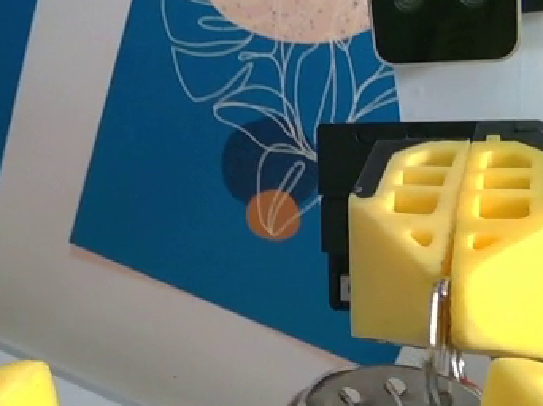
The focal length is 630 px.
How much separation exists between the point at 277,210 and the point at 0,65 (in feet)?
1.217

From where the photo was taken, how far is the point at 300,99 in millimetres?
667

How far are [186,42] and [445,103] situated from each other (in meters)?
0.526

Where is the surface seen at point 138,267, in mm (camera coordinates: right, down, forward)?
(-161, 77, 763)

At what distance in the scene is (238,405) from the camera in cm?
78.9

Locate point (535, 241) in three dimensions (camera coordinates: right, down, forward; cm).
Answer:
(5.1, 0.7, 12.3)

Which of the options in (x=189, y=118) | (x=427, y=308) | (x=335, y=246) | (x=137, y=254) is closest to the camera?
(x=427, y=308)

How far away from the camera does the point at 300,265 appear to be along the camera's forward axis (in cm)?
72.1

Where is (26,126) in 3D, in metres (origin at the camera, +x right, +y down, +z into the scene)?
(-0.296, -0.093, 0.742)

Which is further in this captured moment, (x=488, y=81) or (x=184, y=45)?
(x=184, y=45)

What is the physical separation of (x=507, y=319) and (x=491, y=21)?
9.4 centimetres

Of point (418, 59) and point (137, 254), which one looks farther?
point (137, 254)

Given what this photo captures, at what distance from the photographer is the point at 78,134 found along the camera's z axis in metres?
0.731

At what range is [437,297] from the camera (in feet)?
0.389

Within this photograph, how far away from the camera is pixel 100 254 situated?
0.770 m

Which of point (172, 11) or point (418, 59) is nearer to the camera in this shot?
point (418, 59)

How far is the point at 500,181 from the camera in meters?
0.148

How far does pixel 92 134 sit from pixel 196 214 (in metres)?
0.155

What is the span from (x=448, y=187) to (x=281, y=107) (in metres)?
0.537

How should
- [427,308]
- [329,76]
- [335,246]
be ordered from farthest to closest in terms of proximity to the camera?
1. [329,76]
2. [335,246]
3. [427,308]

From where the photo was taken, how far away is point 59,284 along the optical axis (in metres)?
0.794

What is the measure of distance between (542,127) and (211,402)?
2.279 ft

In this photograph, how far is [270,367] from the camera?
0.765 meters
